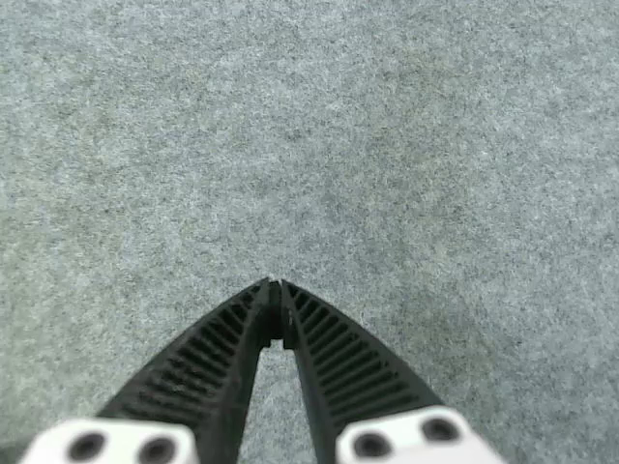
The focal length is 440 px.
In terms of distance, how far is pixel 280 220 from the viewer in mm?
198

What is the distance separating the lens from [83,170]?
20.3cm

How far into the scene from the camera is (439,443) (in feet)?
0.245

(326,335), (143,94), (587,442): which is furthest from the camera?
(143,94)

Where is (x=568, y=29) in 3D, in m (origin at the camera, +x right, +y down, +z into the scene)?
(0.133, -0.099, 0.221)

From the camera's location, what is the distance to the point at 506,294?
7.54 inches

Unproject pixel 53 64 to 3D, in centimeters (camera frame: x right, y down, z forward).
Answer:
(-12.2, -7.9, 21.5)

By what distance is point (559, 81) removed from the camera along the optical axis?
8.44 inches

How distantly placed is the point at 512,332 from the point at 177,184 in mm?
161

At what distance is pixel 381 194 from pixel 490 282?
6.1cm

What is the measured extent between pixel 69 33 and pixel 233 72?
3.35 inches

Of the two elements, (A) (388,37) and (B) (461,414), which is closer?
(B) (461,414)

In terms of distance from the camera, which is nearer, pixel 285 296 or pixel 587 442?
pixel 285 296

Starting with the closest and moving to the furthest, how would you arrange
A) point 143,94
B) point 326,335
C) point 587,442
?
1. point 326,335
2. point 587,442
3. point 143,94

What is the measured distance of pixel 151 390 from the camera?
87mm

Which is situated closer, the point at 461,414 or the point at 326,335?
the point at 326,335

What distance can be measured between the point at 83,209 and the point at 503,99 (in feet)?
0.665

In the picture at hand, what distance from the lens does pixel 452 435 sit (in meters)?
0.076

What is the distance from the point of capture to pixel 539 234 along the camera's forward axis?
197 millimetres

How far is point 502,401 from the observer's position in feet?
0.596

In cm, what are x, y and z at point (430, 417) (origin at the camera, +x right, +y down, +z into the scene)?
(2.2, 3.4, 7.8)

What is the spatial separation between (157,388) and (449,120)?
0.177m

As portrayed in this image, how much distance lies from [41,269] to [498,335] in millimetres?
199
